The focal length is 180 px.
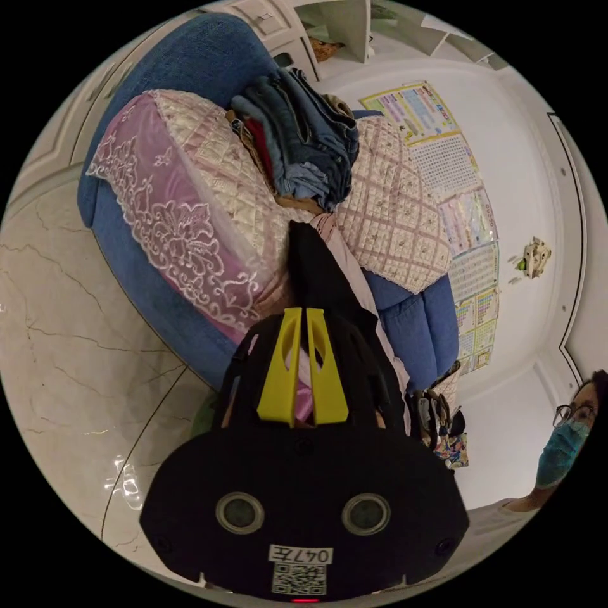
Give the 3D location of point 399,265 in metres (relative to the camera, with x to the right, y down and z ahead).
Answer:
(0.748, -0.366, 1.308)

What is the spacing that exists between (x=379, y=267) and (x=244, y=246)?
47.67 inches

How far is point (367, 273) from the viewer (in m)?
1.389

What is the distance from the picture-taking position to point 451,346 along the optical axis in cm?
189.7

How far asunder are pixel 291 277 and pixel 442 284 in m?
1.812

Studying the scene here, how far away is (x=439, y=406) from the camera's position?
4.679 ft

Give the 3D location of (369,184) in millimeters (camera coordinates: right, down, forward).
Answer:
(453, -907, 1060)

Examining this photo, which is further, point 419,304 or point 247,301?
point 419,304

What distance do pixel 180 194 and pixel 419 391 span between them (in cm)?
256.2

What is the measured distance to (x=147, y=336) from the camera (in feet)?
2.577

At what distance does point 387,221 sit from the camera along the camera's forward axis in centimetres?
115.8

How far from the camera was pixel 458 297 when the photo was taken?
2.112 meters

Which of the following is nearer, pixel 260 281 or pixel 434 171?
pixel 260 281

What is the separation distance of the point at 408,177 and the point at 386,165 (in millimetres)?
218

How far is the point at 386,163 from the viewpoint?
1.004 m

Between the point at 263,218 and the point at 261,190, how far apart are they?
141mm

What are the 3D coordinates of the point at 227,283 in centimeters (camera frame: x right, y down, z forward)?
(-17.3, -5.8, 36.1)

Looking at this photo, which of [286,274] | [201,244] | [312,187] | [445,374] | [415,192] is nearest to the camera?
[201,244]

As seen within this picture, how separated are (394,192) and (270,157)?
3.498ft

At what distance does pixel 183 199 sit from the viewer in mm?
279

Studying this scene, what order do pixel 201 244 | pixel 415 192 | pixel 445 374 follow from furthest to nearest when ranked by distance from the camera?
1. pixel 445 374
2. pixel 415 192
3. pixel 201 244

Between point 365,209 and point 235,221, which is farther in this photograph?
point 365,209

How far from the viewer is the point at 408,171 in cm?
103.2
